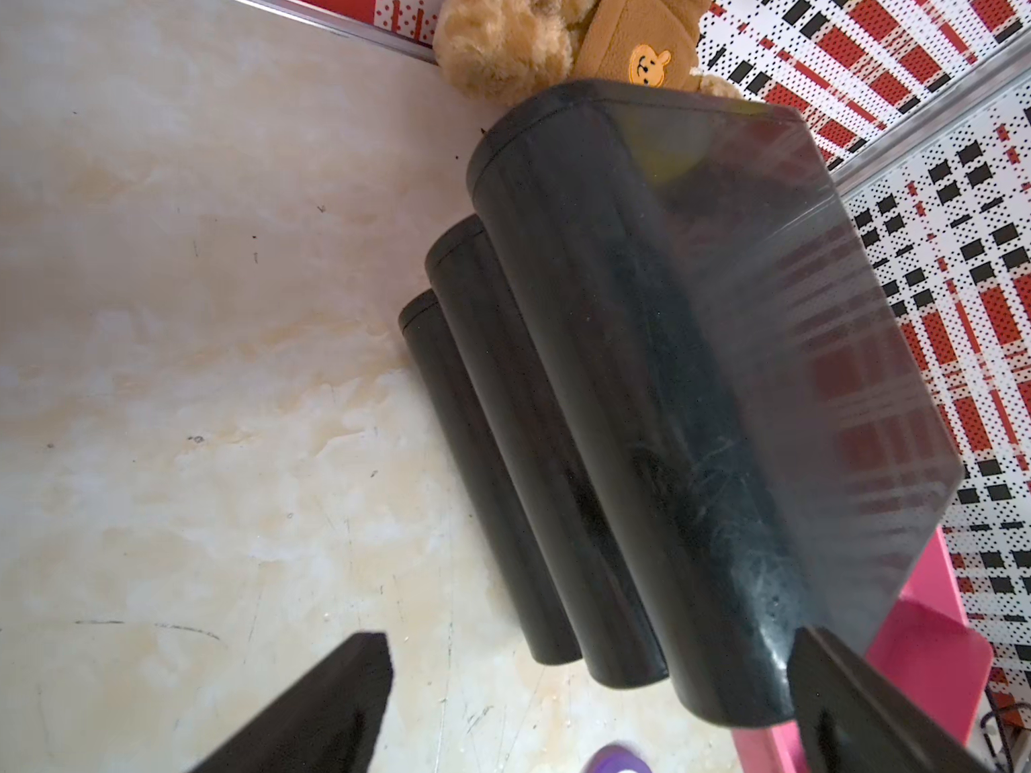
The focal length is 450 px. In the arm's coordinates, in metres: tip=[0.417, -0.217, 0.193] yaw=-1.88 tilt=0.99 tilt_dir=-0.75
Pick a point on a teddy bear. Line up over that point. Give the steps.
Teddy bear: at (511, 48)
Where the gripper would land: (397, 621)
Offset right in the image ≈ 0.004 m
Offset up in the image ≈ 0.308 m
Image right, in the arm's axes = (cos(yaw), sin(yaw)) = (cos(-1.88), sin(-1.88)) = (-0.304, -0.953)
Image up, in the arm's axes = (-sin(yaw), cos(yaw)) = (0.953, -0.304)
Move = offset right * image right + offset up * image up = 0.004 * (-0.304, -0.953) + 0.308 * (0.953, -0.304) = (0.292, -0.097) m
Target = tip + move = (0.417, -0.217) + (0.292, -0.097) = (0.709, -0.314) m
Distance to move = sqrt(0.292^2 + (-0.097)^2) = 0.308 m
Lined up already (within 0.02 m)? 0.308 >= 0.02, so no
